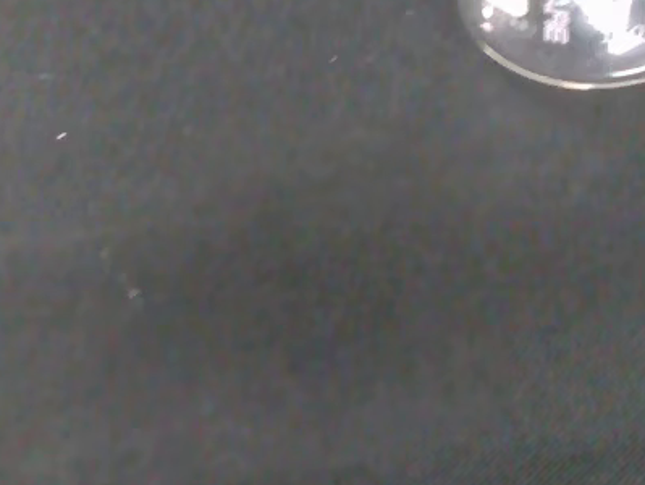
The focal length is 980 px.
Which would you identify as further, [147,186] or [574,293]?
[147,186]

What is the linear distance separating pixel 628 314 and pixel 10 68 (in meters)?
0.153

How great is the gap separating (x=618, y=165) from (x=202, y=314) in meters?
0.088

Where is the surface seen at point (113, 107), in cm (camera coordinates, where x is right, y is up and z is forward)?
(-4.8, 3.1, 22.7)

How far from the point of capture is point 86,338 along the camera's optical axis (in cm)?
19.9

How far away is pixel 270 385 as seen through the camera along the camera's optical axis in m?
0.187

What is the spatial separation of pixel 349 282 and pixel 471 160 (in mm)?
36

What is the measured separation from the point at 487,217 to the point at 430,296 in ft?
0.067

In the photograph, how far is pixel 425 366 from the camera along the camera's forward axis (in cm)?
18.4

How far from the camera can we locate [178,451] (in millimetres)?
184

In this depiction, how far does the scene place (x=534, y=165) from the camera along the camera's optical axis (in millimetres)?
200

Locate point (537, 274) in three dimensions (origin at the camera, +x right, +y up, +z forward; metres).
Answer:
(0.041, -0.006, 0.189)

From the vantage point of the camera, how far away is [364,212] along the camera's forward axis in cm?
20.2

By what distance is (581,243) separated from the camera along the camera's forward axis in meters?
0.190

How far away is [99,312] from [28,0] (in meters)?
0.094

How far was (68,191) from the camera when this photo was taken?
21.8 centimetres

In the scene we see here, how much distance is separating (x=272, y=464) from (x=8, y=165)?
0.096 m

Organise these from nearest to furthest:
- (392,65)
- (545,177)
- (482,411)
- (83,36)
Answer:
(482,411) → (545,177) → (392,65) → (83,36)

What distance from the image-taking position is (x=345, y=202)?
0.204m

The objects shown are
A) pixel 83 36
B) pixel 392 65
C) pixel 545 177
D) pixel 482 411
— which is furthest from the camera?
pixel 83 36

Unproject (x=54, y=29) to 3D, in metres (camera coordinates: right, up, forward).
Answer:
(-0.066, 0.053, 0.242)

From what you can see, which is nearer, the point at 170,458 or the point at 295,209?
the point at 170,458

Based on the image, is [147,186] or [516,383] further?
[147,186]
